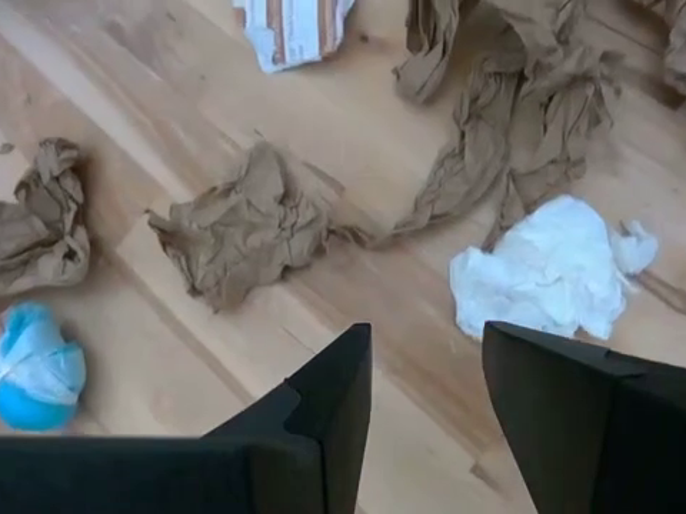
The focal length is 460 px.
To tow the brown paper at (x=5, y=249) toward the nearer side edge of the picture, do you pull it left?
Answer:
Yes.
Shifting the gripper to the camera's left: is that moving closer to the white paper wad at (x=293, y=27)?
Answer:
Yes.
